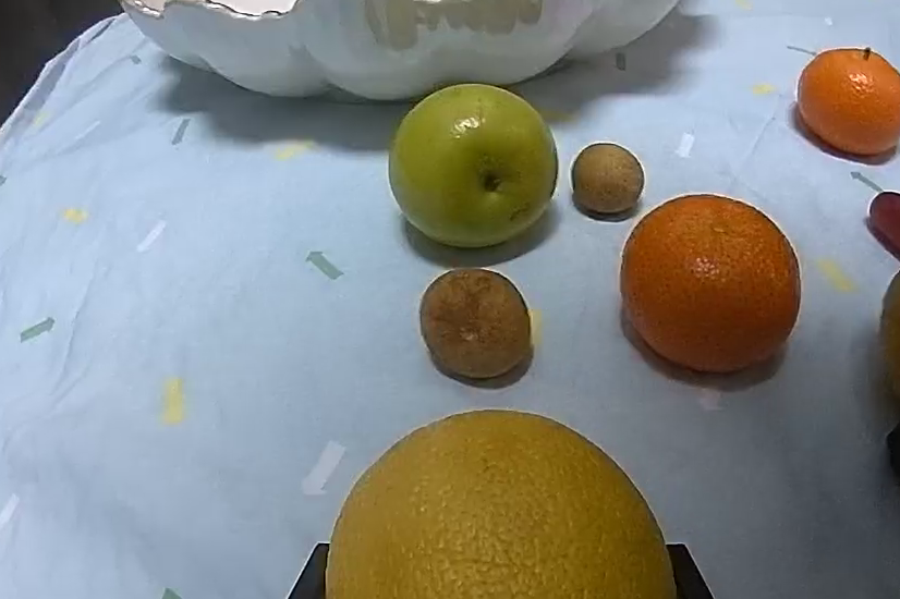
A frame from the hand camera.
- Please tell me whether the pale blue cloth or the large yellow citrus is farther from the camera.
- The pale blue cloth
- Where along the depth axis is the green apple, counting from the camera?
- Approximately 168 mm
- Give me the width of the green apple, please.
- Approximately 46 mm
